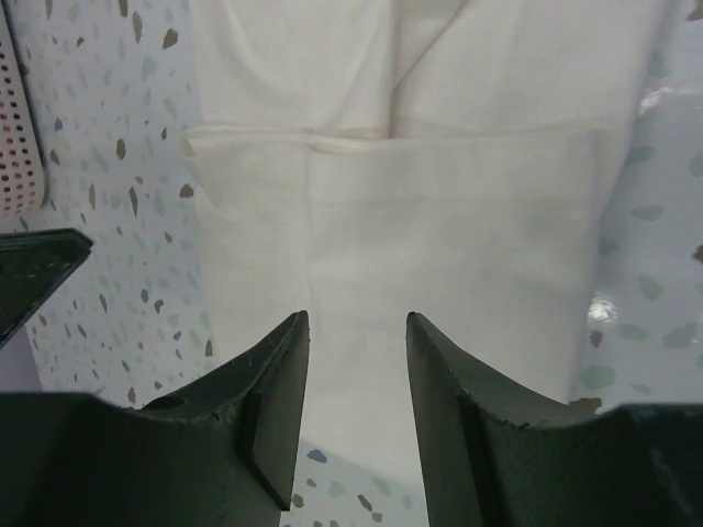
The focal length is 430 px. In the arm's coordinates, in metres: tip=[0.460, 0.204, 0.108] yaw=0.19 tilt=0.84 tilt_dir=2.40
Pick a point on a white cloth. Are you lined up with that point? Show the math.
White cloth: pixel (462, 224)
Spot straight below the gripper: (457, 269)
Offset right in the picture ~ 0.002 m
Offset up in the picture ~ 0.024 m
Picture right, in the arm's axes = (cos(yaw), sin(yaw)) = (cos(0.19), sin(0.19)) = (0.982, 0.189)
Picture up, in the arm's axes = (-sin(yaw), cos(yaw)) = (-0.189, 0.982)
Move = offset right * picture right + offset up * picture up = 0.002 * (0.982, 0.189) + 0.024 * (-0.189, 0.982) = (-0.003, 0.024) m
Target = tip + move = (0.460, 0.204) + (-0.003, 0.024) = (0.457, 0.228) m
Distance to move = sqrt((-0.003)**2 + 0.024**2) = 0.024 m
Lined up (within 0.02 m)? 0.024 >= 0.02, so no
